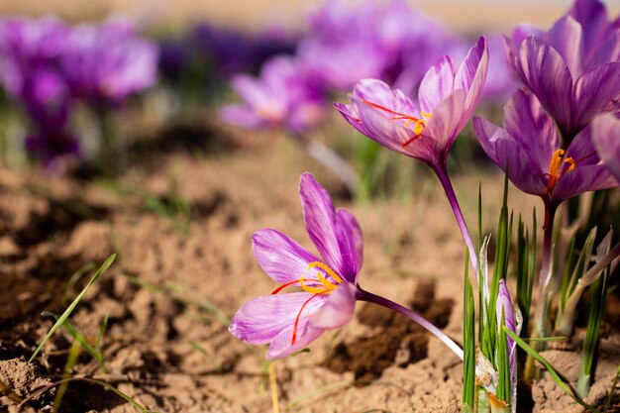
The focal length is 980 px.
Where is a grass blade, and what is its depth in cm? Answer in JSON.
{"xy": [72, 305], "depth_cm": 27.4}
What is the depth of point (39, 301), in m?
0.341
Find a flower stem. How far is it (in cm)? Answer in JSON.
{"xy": [543, 285], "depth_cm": 27.5}
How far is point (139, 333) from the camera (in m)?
0.355
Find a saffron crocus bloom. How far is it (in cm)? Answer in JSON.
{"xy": [424, 116], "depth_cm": 27.2}
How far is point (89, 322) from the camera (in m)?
0.343
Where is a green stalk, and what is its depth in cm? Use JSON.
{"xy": [592, 335], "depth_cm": 28.0}
